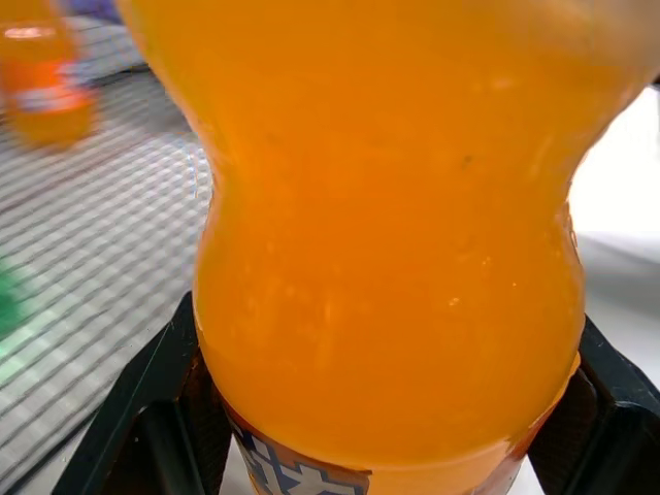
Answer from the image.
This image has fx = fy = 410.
In this picture, how far from the camera is pixel <167, 202>? (Unit: cm) 27.3 cm or so.
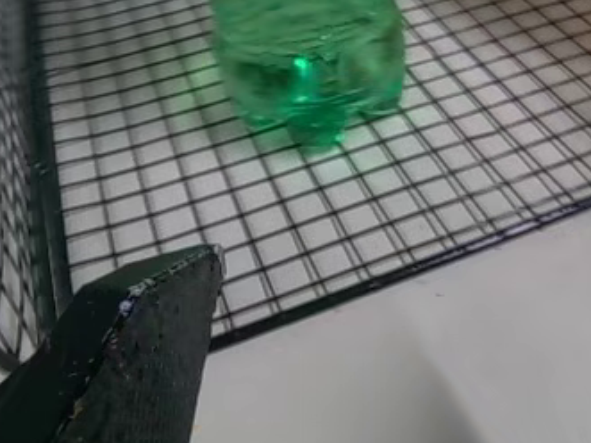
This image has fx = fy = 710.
In this picture, how far from the camera is pixel <525, 224>? (Unit: cm) 18.9 cm or so.
